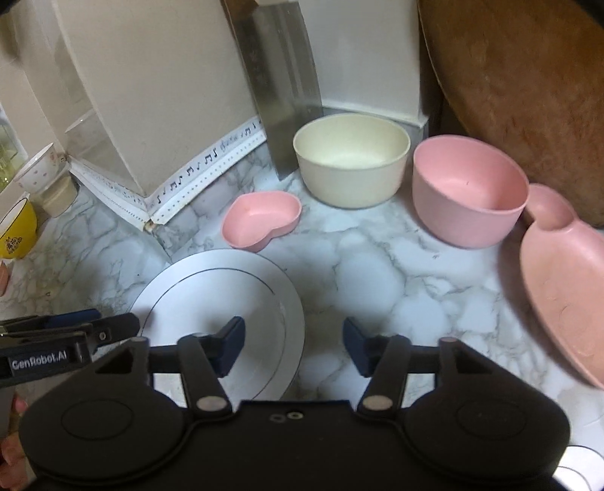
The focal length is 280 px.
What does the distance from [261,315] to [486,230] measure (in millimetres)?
192

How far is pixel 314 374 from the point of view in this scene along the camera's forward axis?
0.592 feet

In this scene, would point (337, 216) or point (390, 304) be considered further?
point (337, 216)

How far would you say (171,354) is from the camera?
0.082 metres

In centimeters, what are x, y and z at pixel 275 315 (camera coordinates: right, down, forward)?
(-1.5, 4.4, 21.3)

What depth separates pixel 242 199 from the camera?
0.913 ft

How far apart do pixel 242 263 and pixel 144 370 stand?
0.173m

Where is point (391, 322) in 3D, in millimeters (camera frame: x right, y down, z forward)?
(70, 48, 194)

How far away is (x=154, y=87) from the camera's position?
17.5cm

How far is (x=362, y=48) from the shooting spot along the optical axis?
0.234 metres

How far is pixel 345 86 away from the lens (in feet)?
0.936

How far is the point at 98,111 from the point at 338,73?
0.257 m

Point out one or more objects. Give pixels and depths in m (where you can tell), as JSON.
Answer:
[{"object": "yellow bowl", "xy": [17, 230]}, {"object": "round wooden board", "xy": [529, 94]}, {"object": "pink bowl", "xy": [468, 193], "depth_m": 0.248}, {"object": "cleaver", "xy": [279, 87], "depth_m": 0.256}, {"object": "cream bowl", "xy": [351, 159], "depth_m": 0.311}, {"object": "large pink dish", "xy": [566, 280]}]

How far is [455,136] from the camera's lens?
0.748 feet

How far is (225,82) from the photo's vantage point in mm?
226

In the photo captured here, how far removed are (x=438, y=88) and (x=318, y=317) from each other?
286mm

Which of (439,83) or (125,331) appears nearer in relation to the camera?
(125,331)

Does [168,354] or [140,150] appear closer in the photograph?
[168,354]
